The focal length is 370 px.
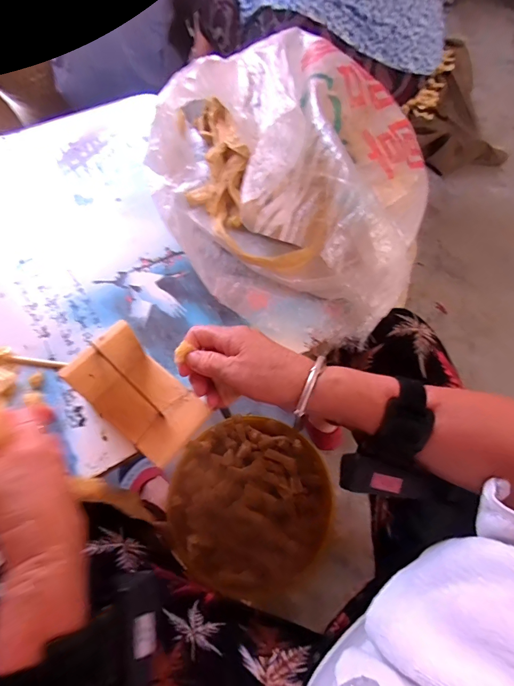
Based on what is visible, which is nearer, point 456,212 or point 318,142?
point 318,142

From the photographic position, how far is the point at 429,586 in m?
0.28

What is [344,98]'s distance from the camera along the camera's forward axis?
455 millimetres

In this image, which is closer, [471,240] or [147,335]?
[147,335]

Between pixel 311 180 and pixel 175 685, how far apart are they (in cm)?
48.3

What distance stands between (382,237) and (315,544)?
42.3 centimetres

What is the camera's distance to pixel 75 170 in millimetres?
559

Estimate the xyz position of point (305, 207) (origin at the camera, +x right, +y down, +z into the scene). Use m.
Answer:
(0.051, -0.144, 0.396)

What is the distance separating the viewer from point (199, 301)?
1.463 feet

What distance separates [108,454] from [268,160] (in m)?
0.36

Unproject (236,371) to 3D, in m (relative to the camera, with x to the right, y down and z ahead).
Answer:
(-0.017, 0.023, 0.312)

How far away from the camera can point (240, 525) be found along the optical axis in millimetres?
525

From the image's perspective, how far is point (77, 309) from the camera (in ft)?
1.44

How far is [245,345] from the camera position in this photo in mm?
323

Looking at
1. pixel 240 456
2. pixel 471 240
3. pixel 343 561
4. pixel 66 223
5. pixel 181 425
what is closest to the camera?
pixel 181 425

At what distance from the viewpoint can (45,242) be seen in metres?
0.49

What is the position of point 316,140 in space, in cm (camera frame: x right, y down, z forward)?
(6.2, -21.1, 38.8)

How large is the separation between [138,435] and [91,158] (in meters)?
0.45

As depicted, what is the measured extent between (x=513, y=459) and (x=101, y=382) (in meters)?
0.35

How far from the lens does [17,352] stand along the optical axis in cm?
40.7

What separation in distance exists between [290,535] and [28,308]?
451 millimetres

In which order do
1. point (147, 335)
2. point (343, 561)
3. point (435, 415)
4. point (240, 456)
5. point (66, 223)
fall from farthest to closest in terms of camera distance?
point (343, 561)
point (240, 456)
point (66, 223)
point (147, 335)
point (435, 415)

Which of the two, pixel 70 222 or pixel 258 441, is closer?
pixel 70 222
